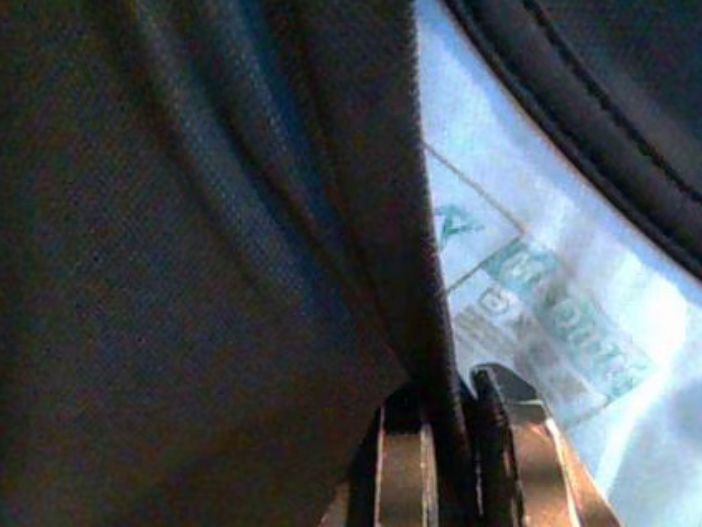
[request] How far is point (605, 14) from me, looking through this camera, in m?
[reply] I'd say 0.085 meters.
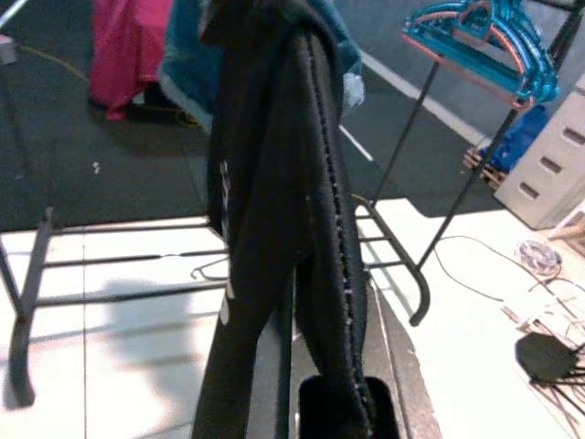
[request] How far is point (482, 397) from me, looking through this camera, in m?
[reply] I'd say 0.915 meters.
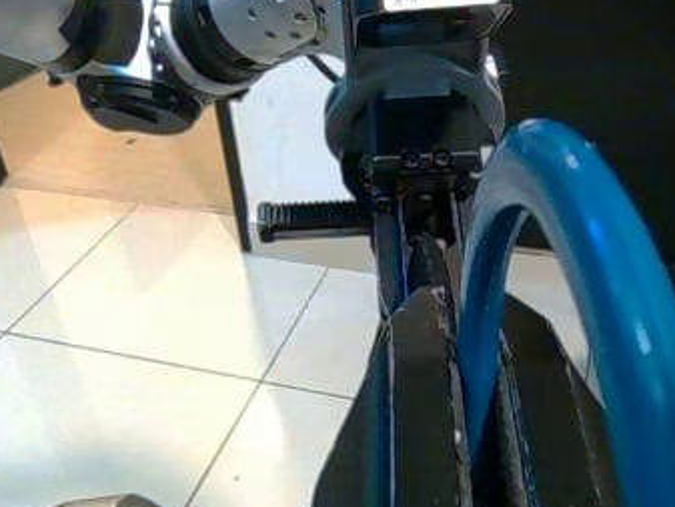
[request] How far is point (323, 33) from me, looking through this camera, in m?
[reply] I'd say 0.362 meters.
